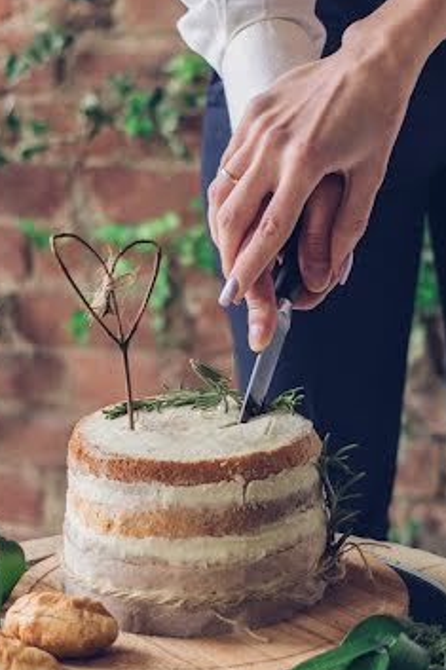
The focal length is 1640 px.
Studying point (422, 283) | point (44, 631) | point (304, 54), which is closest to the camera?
point (44, 631)

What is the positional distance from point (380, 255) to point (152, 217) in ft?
3.04

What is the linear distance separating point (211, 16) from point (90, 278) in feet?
3.38

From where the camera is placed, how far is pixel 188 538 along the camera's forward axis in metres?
1.04

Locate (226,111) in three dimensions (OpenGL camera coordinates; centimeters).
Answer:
(0, 20, -143)

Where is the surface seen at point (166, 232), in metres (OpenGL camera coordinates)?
(-0.08, 0.14, -2.28)

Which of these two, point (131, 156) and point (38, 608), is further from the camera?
point (131, 156)

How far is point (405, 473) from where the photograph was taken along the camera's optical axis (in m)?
2.29

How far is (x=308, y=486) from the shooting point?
1087mm

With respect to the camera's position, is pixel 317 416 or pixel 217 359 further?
pixel 217 359

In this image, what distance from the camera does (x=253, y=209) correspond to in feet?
3.69

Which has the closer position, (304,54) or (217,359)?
(304,54)

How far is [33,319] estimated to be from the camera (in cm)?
236

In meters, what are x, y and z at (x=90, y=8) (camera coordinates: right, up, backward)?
(-0.18, 0.45, -2.25)

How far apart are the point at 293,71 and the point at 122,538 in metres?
0.36

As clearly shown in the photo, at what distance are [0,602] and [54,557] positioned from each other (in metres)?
0.13

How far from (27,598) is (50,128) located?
52.7 inches

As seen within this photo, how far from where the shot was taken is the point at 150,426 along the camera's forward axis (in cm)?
113

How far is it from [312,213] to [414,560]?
280mm

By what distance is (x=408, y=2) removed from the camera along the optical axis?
116 centimetres

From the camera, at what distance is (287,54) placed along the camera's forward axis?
1290 millimetres

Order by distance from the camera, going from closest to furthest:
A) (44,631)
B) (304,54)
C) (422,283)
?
(44,631) < (304,54) < (422,283)

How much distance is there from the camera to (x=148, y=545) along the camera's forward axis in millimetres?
1048
